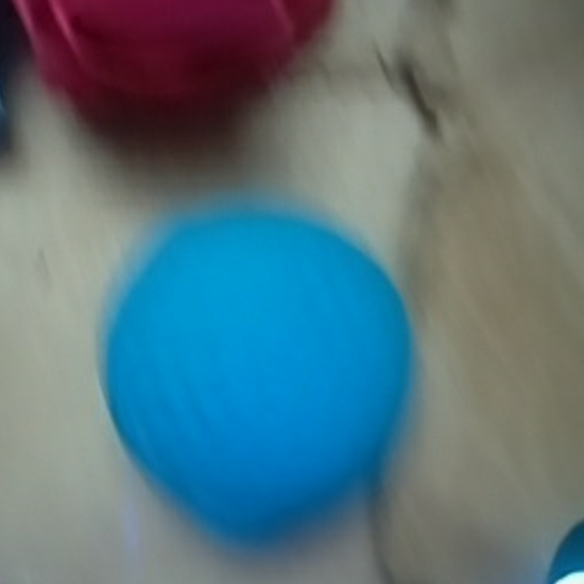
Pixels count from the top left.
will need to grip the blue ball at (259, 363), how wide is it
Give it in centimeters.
A grasp on the blue ball at (259, 363) requires a jaw opening of about 3.7cm.
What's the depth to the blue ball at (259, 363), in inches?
The range from the camera to the blue ball at (259, 363) is 3.3in.
